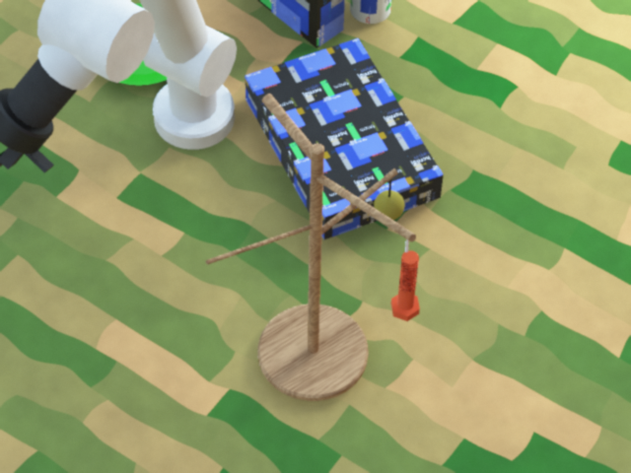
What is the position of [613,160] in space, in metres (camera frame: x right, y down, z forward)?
(0.455, -0.116, 2.568)

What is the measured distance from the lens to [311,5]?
2626mm

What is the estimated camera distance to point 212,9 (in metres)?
2.739

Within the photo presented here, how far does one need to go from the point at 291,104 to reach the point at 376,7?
0.839 feet

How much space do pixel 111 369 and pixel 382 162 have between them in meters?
0.503

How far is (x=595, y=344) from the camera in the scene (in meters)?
2.374

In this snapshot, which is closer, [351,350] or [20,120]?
[20,120]

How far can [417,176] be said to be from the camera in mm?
2471

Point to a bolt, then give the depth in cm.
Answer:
(406,291), 194.9 cm

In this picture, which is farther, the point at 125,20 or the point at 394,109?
the point at 394,109

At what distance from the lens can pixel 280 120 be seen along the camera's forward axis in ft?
6.629

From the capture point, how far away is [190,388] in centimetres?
232.3

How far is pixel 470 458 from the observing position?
2266 mm

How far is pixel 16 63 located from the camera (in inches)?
104.93

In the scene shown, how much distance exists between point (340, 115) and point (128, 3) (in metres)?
0.621

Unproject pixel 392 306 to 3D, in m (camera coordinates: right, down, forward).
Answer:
(0.091, 0.083, 1.984)

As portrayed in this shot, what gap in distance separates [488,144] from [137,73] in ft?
1.843

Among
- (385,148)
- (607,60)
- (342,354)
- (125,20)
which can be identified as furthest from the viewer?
(607,60)
